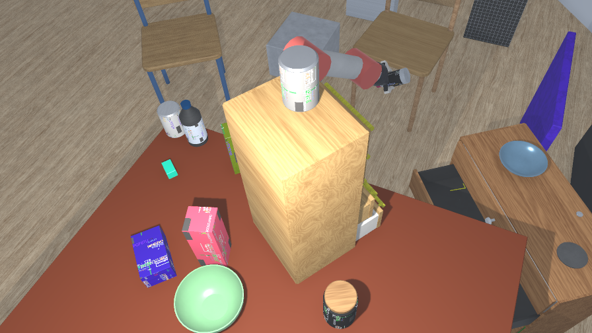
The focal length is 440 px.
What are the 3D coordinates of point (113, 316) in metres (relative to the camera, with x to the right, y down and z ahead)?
(-0.471, 0.388, 1.137)

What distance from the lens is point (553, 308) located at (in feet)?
4.443

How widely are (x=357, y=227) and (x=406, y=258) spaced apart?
0.529 feet

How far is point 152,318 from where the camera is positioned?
1128 millimetres

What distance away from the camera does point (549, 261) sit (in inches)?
54.95

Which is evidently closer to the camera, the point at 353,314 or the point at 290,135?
the point at 290,135

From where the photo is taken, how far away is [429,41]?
237.6 centimetres

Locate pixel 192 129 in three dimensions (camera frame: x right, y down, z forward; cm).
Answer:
(-32.7, -11.8, 139.0)

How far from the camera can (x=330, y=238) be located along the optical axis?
3.514 feet

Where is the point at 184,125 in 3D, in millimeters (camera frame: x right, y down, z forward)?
(-352, -130, 1381)

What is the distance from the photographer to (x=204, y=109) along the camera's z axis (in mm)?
2807

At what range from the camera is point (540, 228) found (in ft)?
4.807

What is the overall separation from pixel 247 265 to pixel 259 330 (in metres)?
0.176

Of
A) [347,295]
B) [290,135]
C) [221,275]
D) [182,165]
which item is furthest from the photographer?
[182,165]

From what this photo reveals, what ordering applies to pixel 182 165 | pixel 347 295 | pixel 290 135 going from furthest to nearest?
1. pixel 182 165
2. pixel 347 295
3. pixel 290 135

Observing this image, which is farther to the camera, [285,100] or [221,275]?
[221,275]

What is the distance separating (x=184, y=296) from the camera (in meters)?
1.118

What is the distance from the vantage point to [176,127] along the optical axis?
56.93 inches

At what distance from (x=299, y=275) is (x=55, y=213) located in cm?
183.3

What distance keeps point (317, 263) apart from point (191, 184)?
48.8cm

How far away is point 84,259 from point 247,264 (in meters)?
0.465

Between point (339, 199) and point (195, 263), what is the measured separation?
19.45 inches
